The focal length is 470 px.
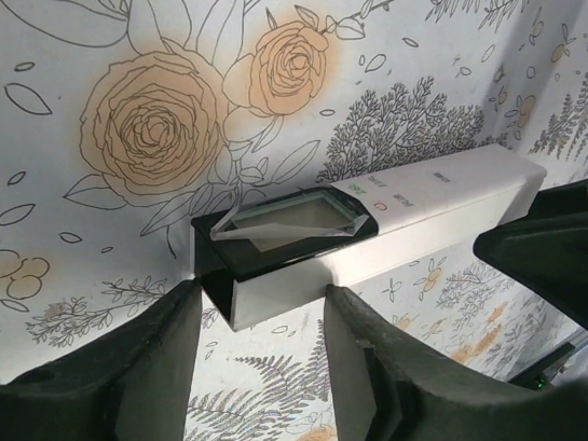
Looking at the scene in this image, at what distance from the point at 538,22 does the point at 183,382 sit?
0.191m

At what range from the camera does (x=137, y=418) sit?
0.072 m

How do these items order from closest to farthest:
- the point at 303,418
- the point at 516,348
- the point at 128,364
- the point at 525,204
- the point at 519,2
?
the point at 128,364 → the point at 519,2 → the point at 525,204 → the point at 303,418 → the point at 516,348

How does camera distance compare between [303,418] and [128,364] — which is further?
[303,418]

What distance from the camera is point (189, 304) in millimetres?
122

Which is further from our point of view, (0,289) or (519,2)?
(519,2)

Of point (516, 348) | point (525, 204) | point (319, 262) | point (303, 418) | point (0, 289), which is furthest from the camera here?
point (516, 348)

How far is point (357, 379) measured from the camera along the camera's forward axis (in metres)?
0.102

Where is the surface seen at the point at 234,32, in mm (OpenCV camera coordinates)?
(-15, -47, 116)

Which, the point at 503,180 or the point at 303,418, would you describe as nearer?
the point at 503,180

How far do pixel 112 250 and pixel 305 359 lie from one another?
126 millimetres

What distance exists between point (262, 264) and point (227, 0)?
6.7 centimetres

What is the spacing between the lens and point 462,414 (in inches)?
1.97

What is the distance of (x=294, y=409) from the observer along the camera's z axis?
0.245 metres

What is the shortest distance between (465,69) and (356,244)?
8.6 centimetres

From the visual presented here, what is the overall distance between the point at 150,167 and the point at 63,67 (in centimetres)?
3.3

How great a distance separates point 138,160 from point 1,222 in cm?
3.5

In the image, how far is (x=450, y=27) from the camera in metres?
0.163

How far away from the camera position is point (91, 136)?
10.8 cm

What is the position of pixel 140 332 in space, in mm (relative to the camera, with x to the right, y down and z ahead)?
(-33, 24, 97)

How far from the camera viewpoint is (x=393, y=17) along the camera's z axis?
145mm

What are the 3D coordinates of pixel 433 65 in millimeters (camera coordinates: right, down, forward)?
(49, -55, 168)

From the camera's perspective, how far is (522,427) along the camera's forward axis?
0.145 ft
